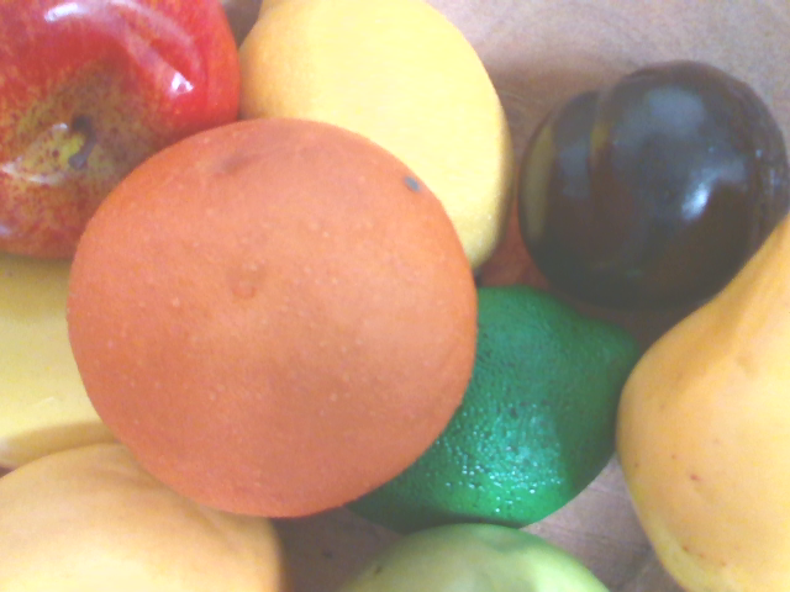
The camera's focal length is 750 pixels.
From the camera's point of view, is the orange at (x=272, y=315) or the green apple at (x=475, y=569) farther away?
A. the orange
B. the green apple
B
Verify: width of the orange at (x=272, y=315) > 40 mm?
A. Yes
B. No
A
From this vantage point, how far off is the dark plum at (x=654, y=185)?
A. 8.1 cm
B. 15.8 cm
B
